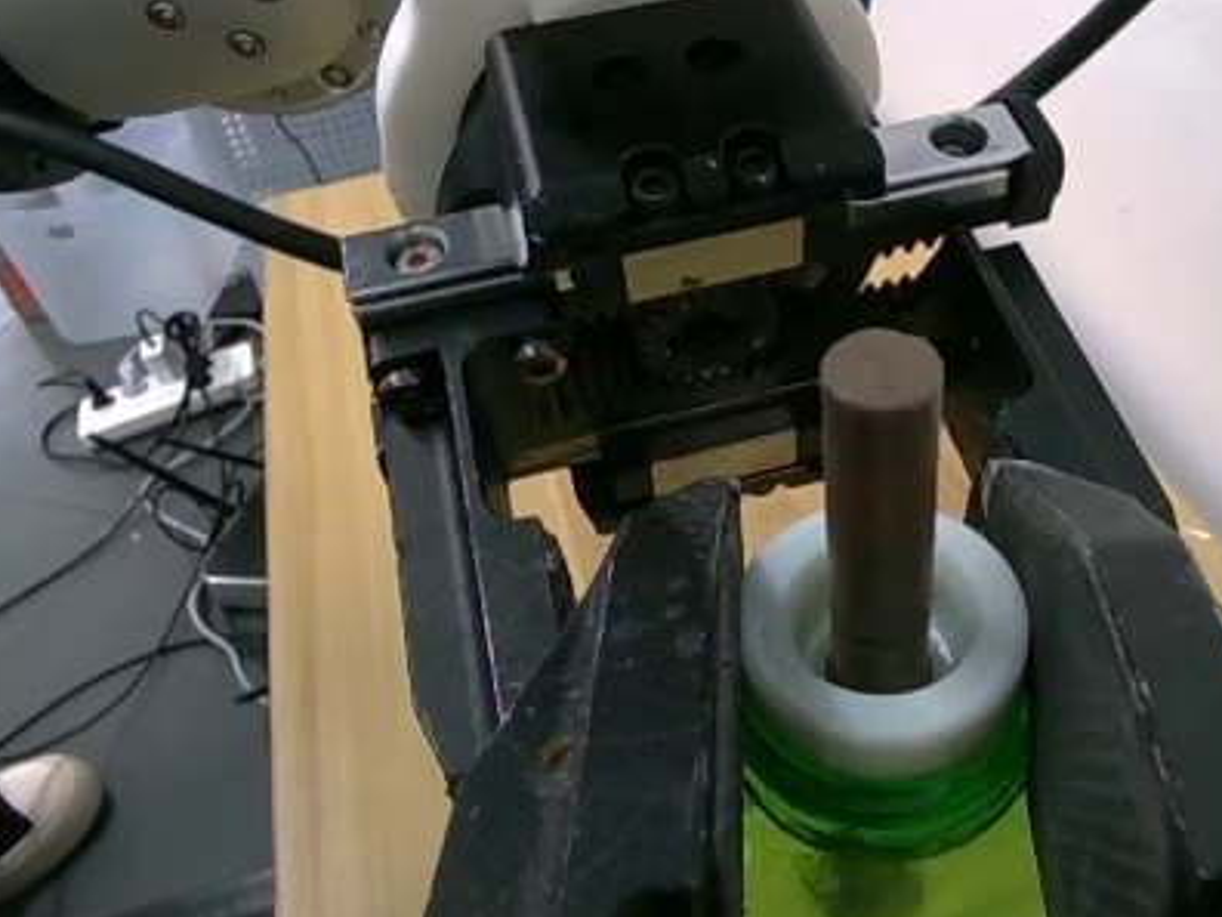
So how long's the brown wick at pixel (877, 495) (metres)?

0.025 m

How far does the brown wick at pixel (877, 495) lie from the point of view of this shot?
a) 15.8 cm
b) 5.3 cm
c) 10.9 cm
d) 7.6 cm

d

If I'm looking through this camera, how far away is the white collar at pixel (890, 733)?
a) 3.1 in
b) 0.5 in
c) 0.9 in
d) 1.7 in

a

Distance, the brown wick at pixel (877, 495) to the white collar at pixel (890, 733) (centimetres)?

1.6 cm

